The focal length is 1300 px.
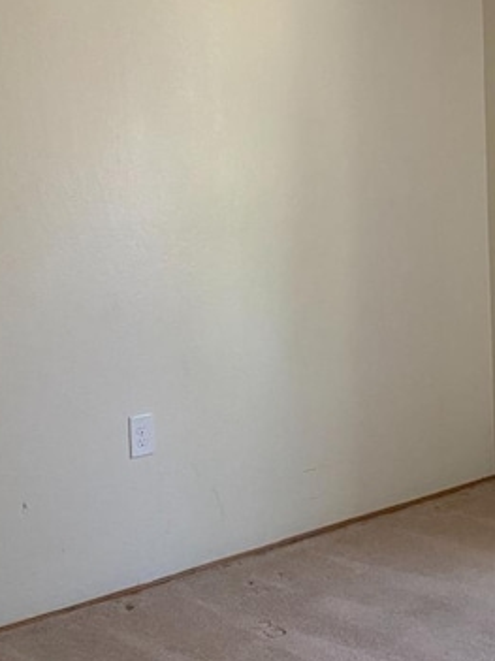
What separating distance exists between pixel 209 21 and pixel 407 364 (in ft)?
4.39

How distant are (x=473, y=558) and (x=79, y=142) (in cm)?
164

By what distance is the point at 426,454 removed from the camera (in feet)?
14.5

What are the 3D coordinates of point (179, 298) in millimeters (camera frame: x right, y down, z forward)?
(-191, -92, 3742)

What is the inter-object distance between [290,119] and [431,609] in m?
1.52

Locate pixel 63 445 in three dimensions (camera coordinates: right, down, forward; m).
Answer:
(-0.49, 0.30, 3.53)

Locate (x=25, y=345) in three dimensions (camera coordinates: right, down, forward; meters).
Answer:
(-0.57, 0.04, 3.44)

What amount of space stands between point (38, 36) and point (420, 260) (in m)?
1.56

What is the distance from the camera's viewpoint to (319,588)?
361 cm

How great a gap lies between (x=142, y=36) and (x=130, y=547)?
1418mm

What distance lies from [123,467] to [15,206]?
793 millimetres

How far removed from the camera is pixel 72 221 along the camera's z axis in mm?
3500

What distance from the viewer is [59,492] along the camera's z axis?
11.6 feet

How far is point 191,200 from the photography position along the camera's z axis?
3.74 meters

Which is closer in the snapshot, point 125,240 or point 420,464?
point 125,240

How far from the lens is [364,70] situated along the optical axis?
163 inches

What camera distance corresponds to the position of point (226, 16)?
3772 mm

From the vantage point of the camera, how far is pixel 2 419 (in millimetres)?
3413

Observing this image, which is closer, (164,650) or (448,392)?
(164,650)

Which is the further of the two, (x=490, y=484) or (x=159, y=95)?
(x=490, y=484)

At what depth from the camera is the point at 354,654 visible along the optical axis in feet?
10.3
